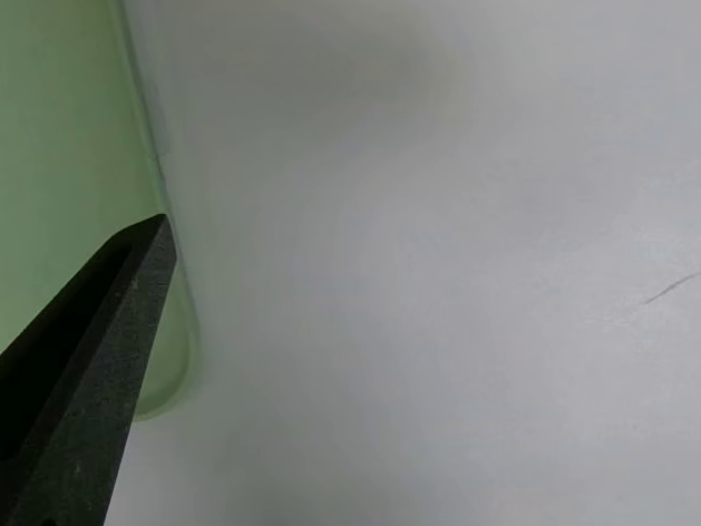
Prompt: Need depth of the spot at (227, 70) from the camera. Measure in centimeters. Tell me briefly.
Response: Estimated at 30.0 centimeters.

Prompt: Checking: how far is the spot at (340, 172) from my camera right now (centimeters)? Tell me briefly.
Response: Somewhere near 30.1 centimeters.

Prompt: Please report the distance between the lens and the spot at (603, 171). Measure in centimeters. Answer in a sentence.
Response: Its depth is about 28.7 centimeters.

